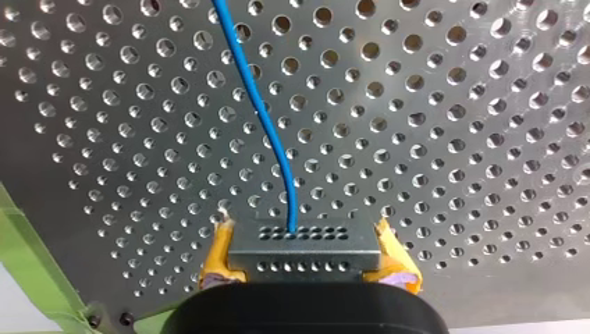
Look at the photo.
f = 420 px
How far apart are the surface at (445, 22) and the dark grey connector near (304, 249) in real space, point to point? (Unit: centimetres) approximately 14.3 centimetres
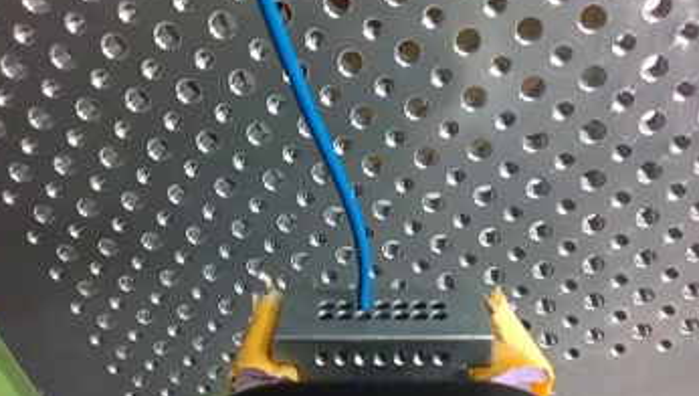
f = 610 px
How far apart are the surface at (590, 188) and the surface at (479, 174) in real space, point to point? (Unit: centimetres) approximately 4.3 centimetres
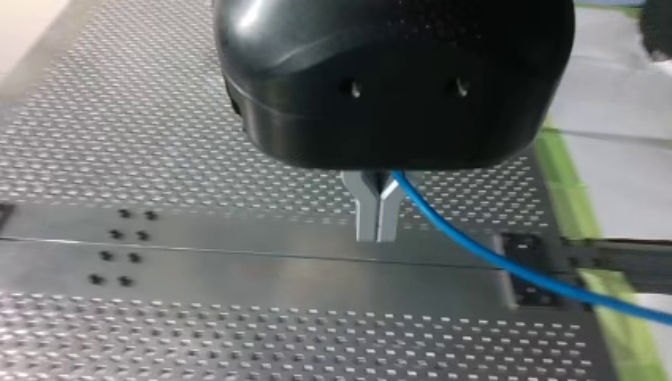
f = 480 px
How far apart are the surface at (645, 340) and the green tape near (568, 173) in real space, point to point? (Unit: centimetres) approximately 24.7 centimetres
